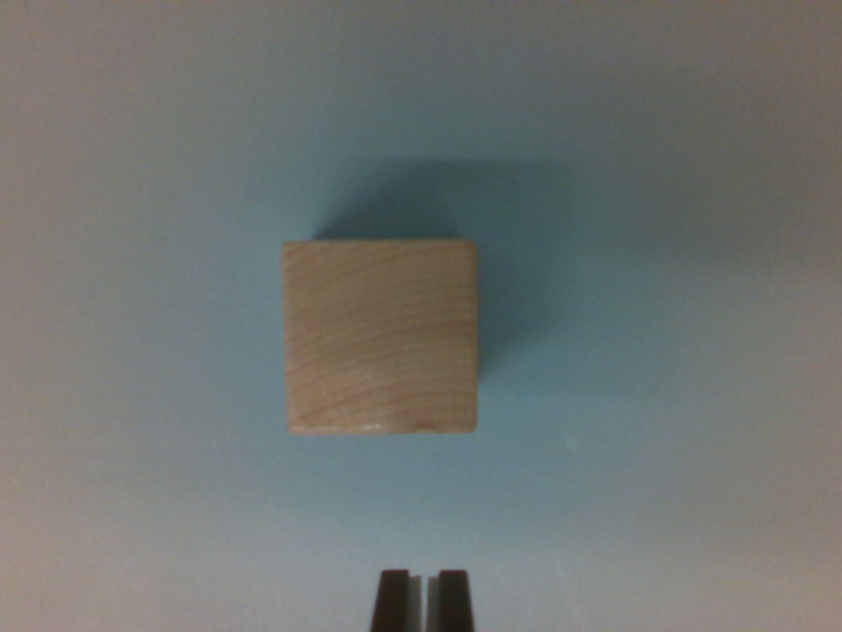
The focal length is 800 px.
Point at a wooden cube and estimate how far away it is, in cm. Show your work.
Location: (378, 312)
Endpoints: (284, 336), (476, 336)
Size in the image = 476 - 284 = 192 px
Real size ≈ 4.3 cm
Depth = focal length · real size / size in the image = 800 · 4.3 / 192 = 17.9 cm
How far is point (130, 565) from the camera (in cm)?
22.9
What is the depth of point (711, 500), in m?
0.228
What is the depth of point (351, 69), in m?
0.213
